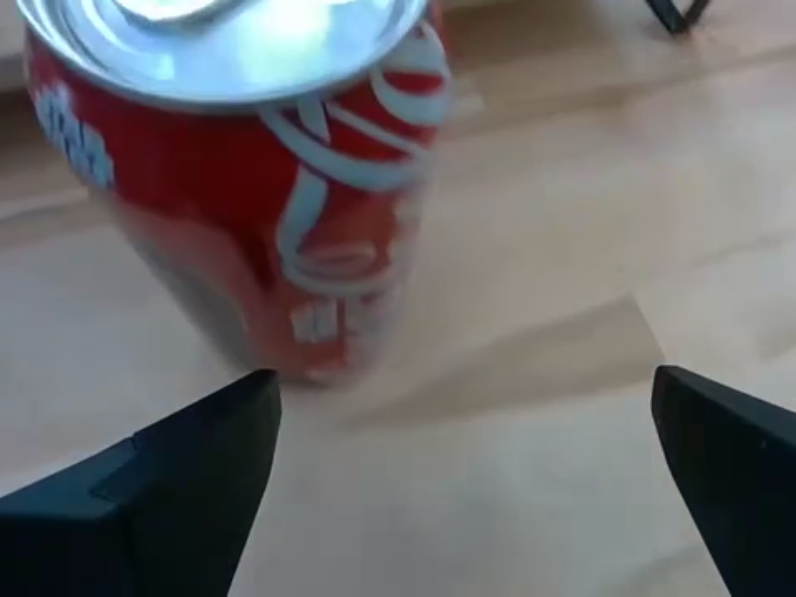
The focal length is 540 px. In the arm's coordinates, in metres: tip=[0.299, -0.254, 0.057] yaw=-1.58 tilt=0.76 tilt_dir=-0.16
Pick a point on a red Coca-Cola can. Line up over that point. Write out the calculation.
Red Coca-Cola can: at (241, 115)
Going straight down, the gripper lands at: (418, 444)
Gap right in the image ≈ -0.041 m
Gap up in the image ≈ 0.029 m
Image right, in the arm's axes = (cos(yaw), sin(yaw)) = (cos(-1.58), sin(-1.58)) = (-0.009, -1.000)
Image up, in the arm's axes = (-sin(yaw), cos(yaw)) = (1.000, -0.009)
Move = gap right × image right + gap up × image up = -0.041 × (-0.009, -1.000) + 0.029 × (1.000, -0.009) = (0.029, 0.041) m
Target = tip + move = (0.299, -0.254) + (0.029, 0.041) = (0.328, -0.213) m
Distance to move = √(0.029² + 0.041²) = 0.050 m
Lined up before moving (within 0.02 m)? 0.050 ≥ 0.02, so no
